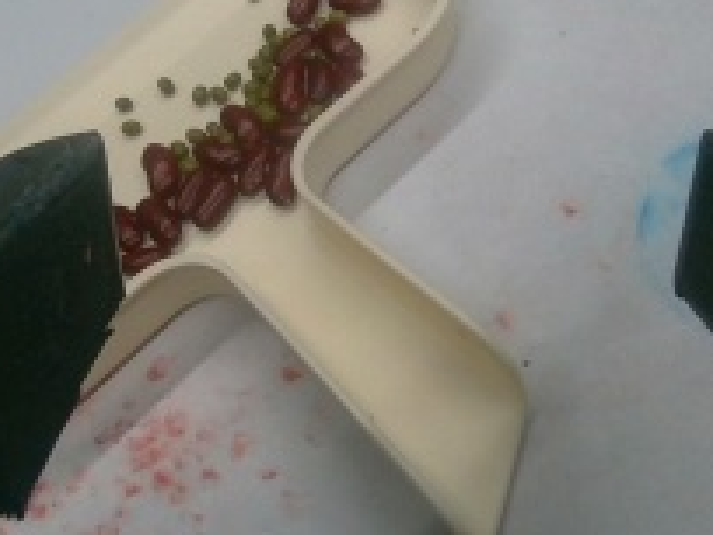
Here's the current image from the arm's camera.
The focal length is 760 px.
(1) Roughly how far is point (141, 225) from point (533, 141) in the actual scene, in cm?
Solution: 9.8 cm
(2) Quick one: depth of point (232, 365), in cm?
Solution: 16.8 cm
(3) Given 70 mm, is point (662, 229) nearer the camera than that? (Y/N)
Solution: N
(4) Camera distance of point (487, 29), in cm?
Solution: 19.5 cm
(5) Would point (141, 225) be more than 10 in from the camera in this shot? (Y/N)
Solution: N
